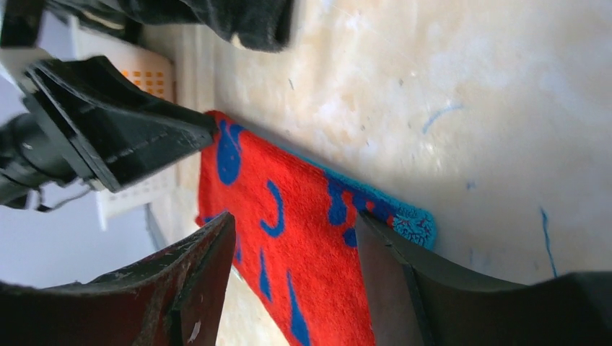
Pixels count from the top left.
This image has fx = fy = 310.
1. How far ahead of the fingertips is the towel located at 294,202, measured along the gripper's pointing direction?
The towel located at 294,202 is 2.7 centimeters ahead.
